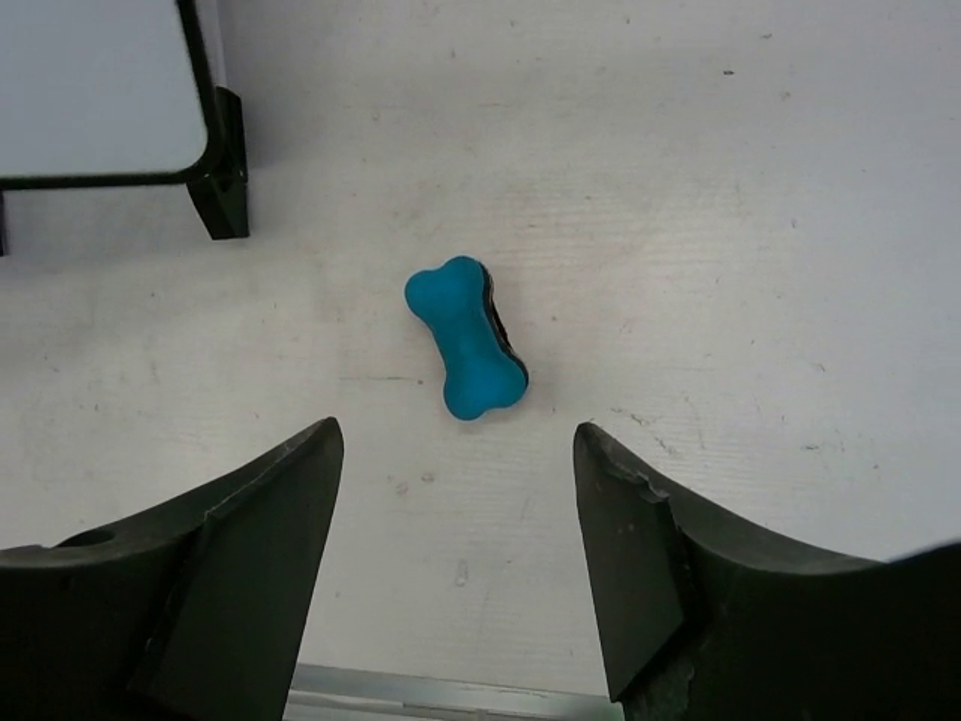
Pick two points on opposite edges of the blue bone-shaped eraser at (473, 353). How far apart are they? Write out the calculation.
True span ≈ 6.9 cm
Endpoints: (440, 268), (494, 408)
Span in pixels = √((494 − 440)² + (408 − 268)²) = 150 px
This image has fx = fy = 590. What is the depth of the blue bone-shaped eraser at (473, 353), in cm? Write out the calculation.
Distance from the camera = focal length × true span / span in pixels = 590 × 6.9 / 150 = 27.1 cm
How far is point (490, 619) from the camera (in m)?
0.299
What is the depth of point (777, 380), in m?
0.270
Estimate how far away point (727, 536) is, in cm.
7.9
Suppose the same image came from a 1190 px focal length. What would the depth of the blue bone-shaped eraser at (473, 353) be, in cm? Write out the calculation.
Distance from the camera = focal length × true span / span in pixels = 1190 × 6.9 / 150 = 54.7 cm
